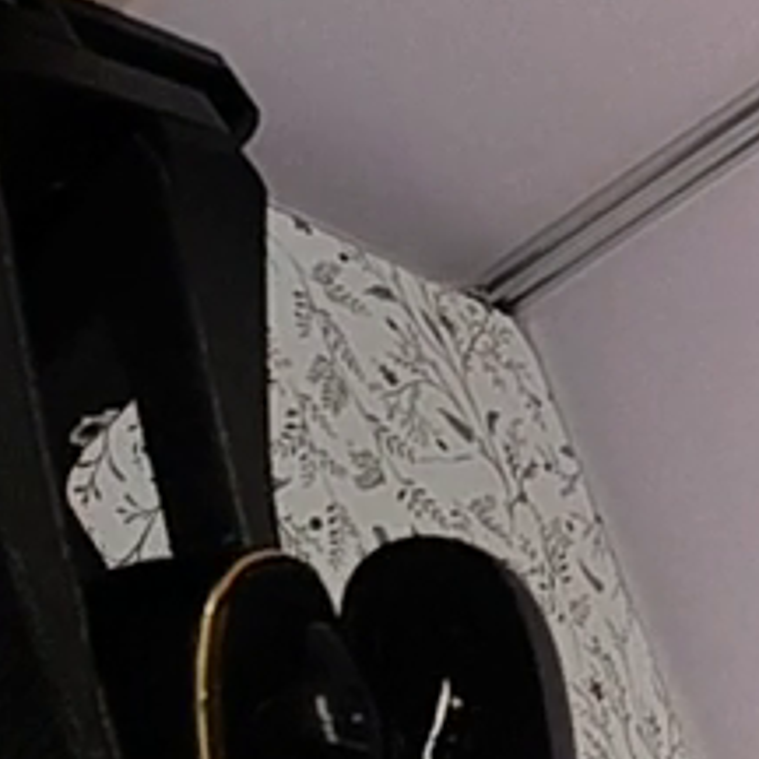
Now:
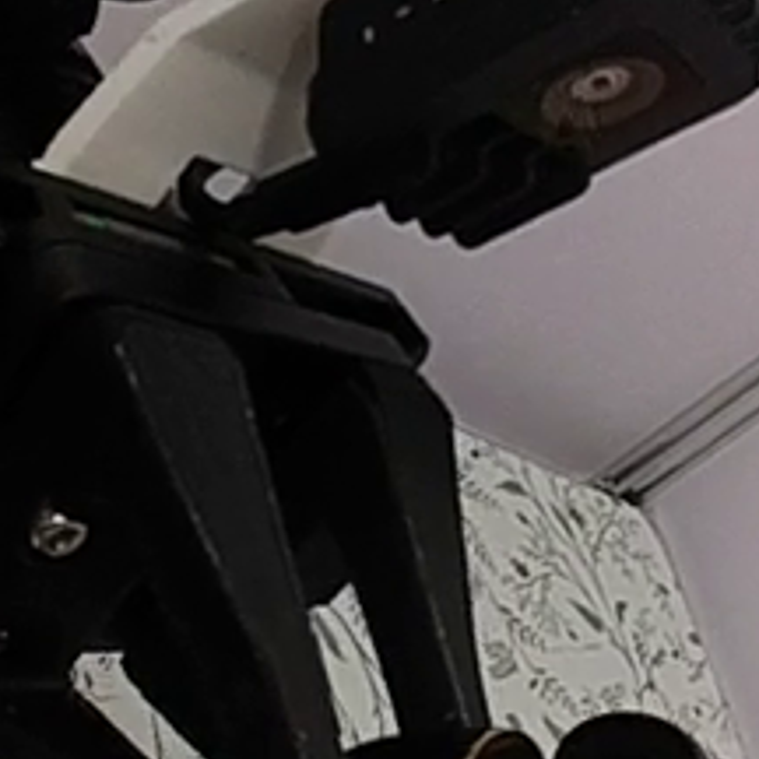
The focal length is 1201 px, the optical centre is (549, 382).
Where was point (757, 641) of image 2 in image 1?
[631, 455]
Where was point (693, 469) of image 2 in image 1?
[571, 277]
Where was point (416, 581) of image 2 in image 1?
moved
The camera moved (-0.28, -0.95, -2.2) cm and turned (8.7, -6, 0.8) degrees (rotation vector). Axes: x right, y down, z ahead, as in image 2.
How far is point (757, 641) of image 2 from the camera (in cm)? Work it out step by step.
Match in image 1: (631, 455)
Lens distortion: small
With the camera's turn undone = (631, 455) rotated by (-8.7, 6, -0.8) degrees = (764, 641)
Parallax in x = 764 - 757 = 7 px, too small to triangulate
Depth ≈ 85.0 cm
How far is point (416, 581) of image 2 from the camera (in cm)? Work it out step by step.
Match in image 1: it moved, so can't triangulate
Depth ≈ 15.2 cm
